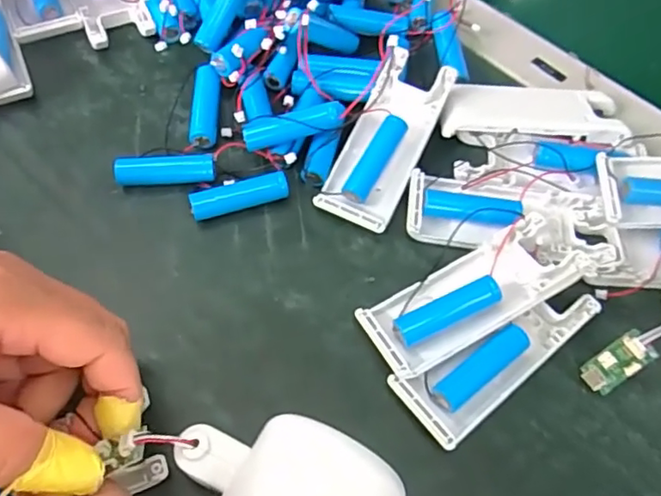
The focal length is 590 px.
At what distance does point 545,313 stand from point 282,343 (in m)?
0.127

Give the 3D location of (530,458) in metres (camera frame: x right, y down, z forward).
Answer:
(0.088, 0.093, 0.261)

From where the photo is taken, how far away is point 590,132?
32.4cm

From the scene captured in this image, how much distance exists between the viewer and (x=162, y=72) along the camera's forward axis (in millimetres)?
347

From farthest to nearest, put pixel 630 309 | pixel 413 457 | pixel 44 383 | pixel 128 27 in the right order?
pixel 128 27, pixel 630 309, pixel 413 457, pixel 44 383

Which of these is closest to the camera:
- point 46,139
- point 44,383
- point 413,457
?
point 44,383

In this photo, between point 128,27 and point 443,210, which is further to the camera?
point 128,27

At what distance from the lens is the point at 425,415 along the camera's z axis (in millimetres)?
257

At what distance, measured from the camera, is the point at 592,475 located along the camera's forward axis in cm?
25.8

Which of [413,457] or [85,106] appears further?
[85,106]

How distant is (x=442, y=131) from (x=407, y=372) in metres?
0.140

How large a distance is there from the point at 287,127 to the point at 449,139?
9.3 cm

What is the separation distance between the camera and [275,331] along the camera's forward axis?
0.280 meters

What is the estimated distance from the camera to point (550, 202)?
319 mm

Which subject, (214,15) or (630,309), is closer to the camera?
(630,309)

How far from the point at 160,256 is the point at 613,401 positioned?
0.227 metres

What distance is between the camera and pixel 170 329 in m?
0.277

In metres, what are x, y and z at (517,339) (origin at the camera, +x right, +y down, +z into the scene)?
(0.086, 0.042, 0.272)

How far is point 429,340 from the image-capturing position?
271 millimetres

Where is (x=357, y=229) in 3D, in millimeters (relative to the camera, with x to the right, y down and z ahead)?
(14, -10, 306)

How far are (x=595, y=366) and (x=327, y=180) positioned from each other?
158 millimetres

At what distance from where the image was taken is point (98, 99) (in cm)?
33.5

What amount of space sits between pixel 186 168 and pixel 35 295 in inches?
4.81
